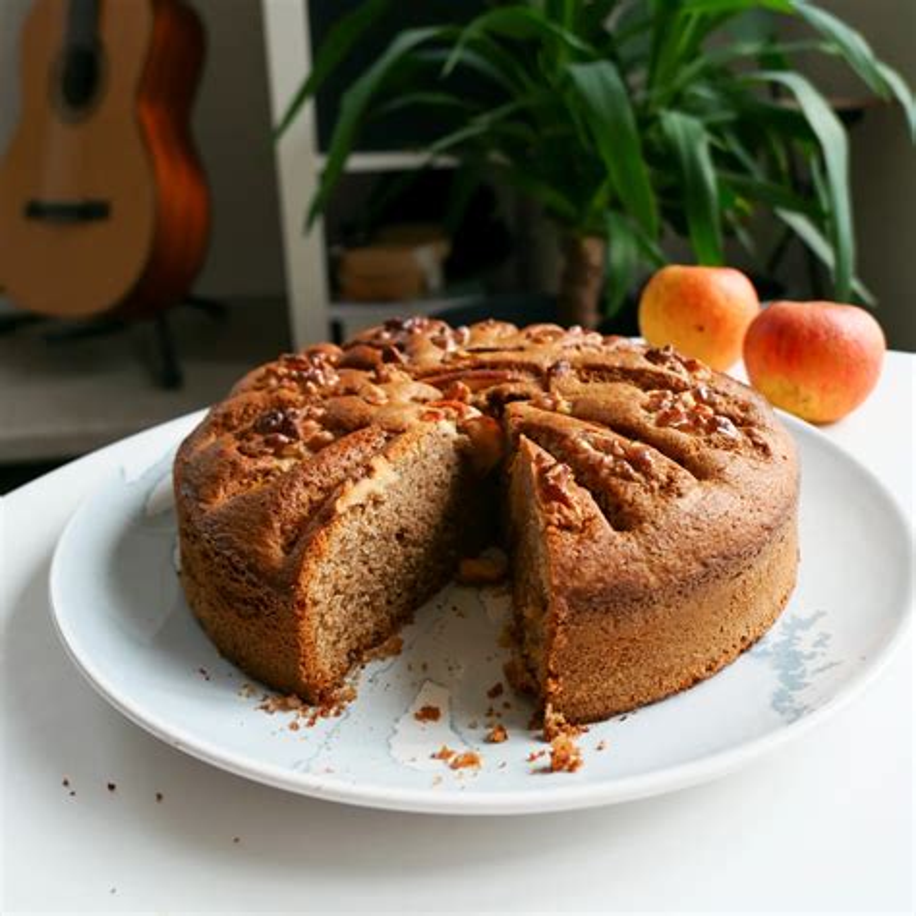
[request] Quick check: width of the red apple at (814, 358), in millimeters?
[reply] 73 millimeters
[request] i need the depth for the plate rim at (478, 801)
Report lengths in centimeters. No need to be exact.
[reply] 56 centimeters
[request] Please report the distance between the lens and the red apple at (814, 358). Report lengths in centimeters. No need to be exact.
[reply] 85 centimeters
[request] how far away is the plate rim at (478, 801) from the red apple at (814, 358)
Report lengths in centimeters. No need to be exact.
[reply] 38 centimeters
